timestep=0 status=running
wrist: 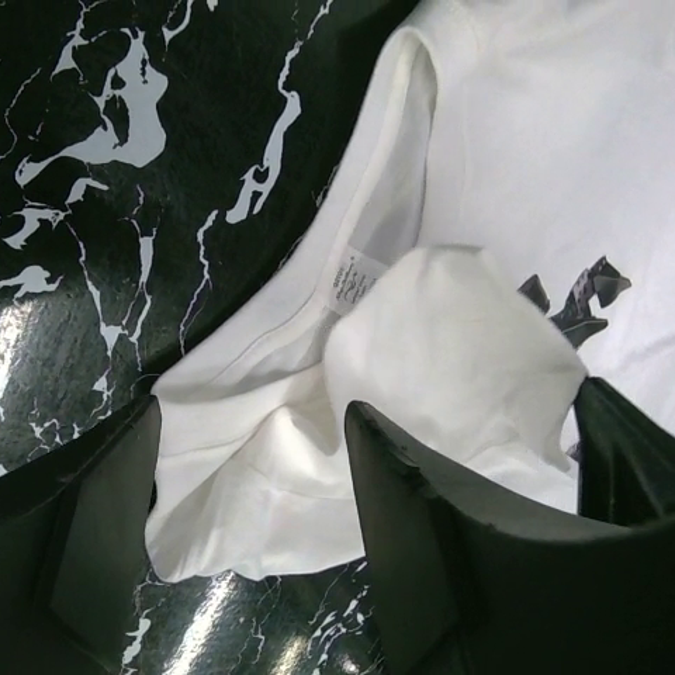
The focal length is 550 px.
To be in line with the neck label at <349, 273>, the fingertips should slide 0.04 m right.
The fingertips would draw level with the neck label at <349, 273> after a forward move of 0.10 m.
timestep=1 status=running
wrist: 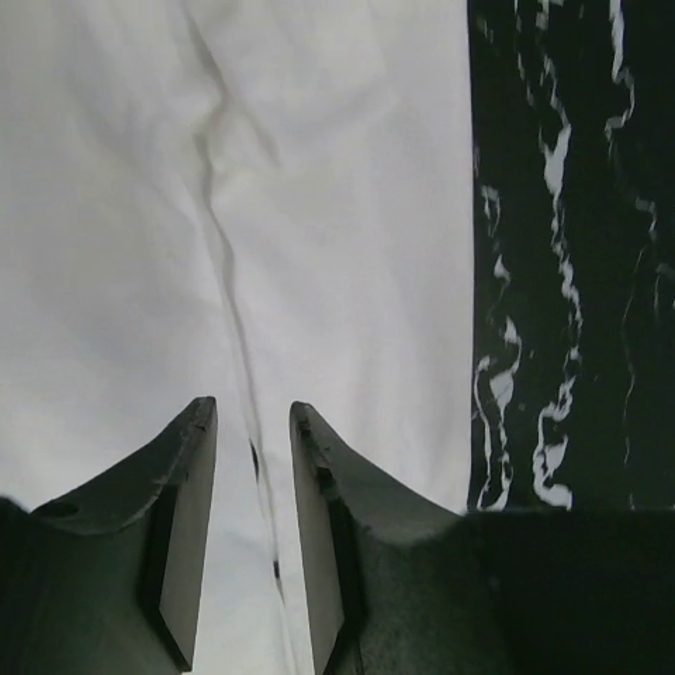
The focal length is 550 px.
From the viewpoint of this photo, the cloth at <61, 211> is 0.19 m away.
